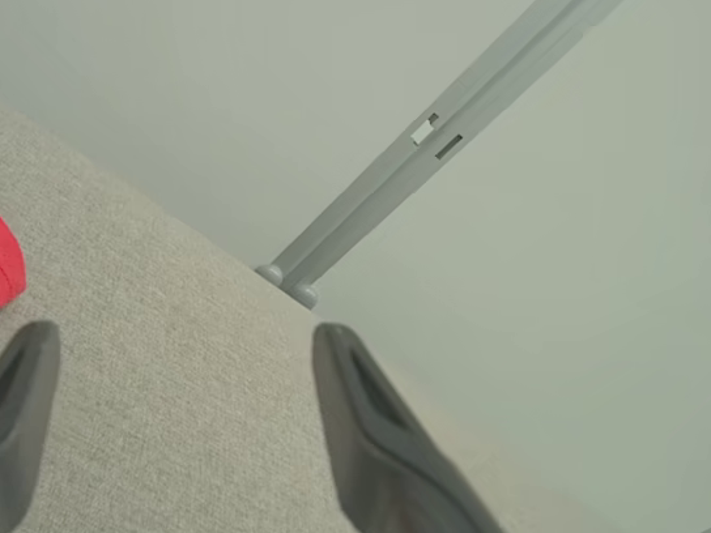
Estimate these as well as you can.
| the surface at (597, 127) to the surface at (170, 113) straight line | 41 cm |
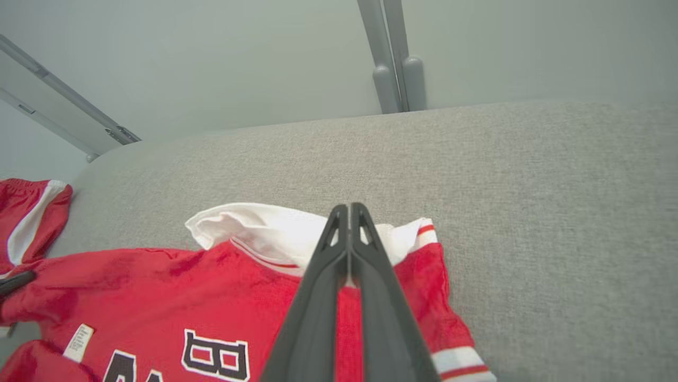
| the surface at (240, 81) to the surface at (129, 193) straight line | 38 cm |
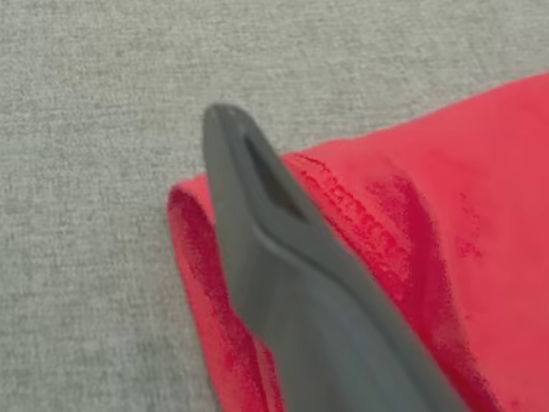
| the surface at (177, 43) to the surface at (466, 69) straight line | 8 cm |
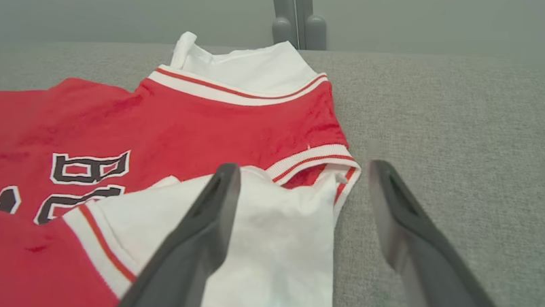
| the surface at (228, 157) to the surface at (310, 33) straight line | 48 cm |
